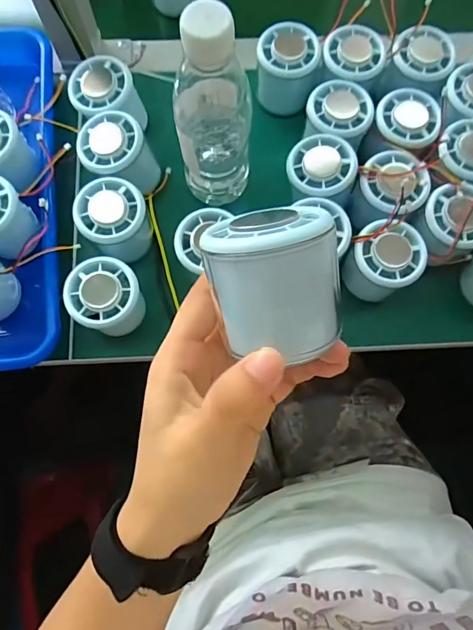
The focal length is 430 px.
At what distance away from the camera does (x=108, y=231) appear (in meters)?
0.351

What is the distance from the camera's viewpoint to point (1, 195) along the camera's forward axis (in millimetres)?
346

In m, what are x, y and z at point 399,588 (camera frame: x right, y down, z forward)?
(0.131, 0.220, 0.348)

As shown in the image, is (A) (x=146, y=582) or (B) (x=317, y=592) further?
(B) (x=317, y=592)

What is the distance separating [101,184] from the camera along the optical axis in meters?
0.356

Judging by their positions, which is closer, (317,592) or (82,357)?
(317,592)

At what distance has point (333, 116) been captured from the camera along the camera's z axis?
37.5cm

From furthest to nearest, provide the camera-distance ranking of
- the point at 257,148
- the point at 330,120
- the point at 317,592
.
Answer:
the point at 257,148, the point at 330,120, the point at 317,592

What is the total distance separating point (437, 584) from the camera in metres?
0.387

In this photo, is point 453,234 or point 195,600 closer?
point 453,234

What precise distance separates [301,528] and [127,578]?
0.801 ft

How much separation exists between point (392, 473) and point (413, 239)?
26.9 centimetres

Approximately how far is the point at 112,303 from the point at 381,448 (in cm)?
37.1

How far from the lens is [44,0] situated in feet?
1.227

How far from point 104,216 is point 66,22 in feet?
0.621

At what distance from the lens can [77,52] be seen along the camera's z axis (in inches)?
16.52

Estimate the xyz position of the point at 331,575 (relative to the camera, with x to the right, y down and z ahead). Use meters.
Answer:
(0.079, 0.216, 0.360)

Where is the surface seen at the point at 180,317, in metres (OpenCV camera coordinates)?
(-0.028, 0.001, 0.218)

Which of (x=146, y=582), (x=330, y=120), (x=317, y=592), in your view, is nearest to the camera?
(x=146, y=582)

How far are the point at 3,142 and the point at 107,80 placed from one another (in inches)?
4.07

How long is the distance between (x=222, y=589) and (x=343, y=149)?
404 millimetres

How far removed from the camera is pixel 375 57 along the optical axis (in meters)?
0.393

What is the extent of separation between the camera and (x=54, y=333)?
1.182ft
